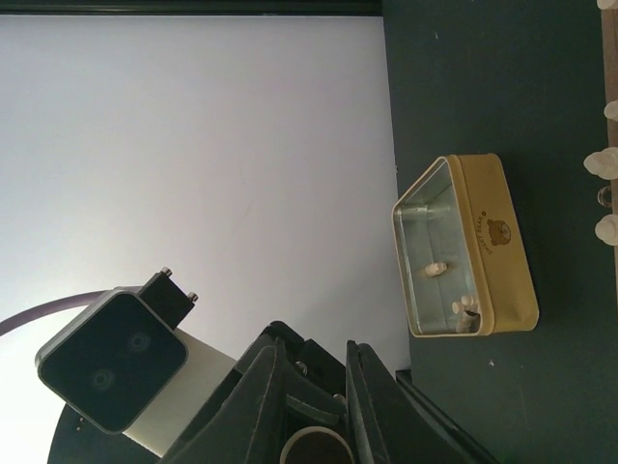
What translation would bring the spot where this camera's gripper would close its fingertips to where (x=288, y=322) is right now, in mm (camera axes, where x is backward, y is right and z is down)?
(-624, -35, 136)

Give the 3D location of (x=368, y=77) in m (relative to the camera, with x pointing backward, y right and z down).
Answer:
(-0.756, 0.127, -0.311)

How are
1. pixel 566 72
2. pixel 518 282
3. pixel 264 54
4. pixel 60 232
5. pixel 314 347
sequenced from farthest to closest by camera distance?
pixel 264 54 → pixel 60 232 → pixel 518 282 → pixel 566 72 → pixel 314 347

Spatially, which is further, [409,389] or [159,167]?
[159,167]

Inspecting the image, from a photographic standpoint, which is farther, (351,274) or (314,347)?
(351,274)

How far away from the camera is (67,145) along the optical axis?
2.246 ft

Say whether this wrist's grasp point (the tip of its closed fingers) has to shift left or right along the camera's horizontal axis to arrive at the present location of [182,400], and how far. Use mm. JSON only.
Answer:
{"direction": "left", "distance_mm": 56}

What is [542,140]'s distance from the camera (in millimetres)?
324

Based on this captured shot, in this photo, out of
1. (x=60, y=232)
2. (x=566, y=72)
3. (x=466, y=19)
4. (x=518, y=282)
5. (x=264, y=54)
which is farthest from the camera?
(x=264, y=54)

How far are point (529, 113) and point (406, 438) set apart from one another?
0.367m

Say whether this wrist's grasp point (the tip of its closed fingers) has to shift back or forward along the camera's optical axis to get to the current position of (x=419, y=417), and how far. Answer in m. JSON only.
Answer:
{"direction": "back", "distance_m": 0.036}

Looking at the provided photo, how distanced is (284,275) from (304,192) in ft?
0.534

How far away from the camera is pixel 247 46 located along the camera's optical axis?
73.1 centimetres

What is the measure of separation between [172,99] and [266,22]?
238 mm

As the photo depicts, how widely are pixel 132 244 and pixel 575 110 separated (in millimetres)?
673

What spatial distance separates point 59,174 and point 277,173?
0.397m

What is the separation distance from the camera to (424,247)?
0.509m

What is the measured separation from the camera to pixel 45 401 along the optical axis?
64.6cm

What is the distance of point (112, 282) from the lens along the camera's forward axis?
2.255 feet

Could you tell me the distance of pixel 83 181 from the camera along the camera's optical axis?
0.686 m

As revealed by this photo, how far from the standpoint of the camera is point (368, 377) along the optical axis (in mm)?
73

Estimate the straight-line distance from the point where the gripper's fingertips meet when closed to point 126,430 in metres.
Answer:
0.112

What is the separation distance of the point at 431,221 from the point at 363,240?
0.242 meters

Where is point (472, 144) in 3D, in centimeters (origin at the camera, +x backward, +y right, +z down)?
(-43.0, 19.2, -10.1)

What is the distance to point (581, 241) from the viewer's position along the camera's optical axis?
0.953 ft

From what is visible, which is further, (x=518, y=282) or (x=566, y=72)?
(x=518, y=282)

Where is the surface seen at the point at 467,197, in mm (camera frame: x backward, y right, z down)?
(-352, 152, -33)
